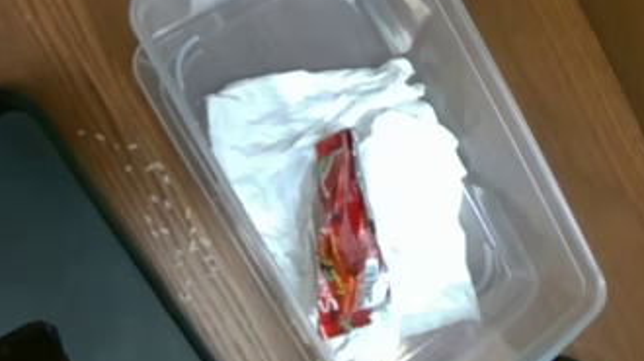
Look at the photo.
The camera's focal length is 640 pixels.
Question: Can you estimate how wide the red wrapper actually is (m)? Tell me briefly.
Answer: The true width of the red wrapper is 0.039 m.

Question: What's the biggest dimension of the red wrapper (m)? Tell me briefly.
Answer: The longest measurement of the red wrapper is around 0.131 m.

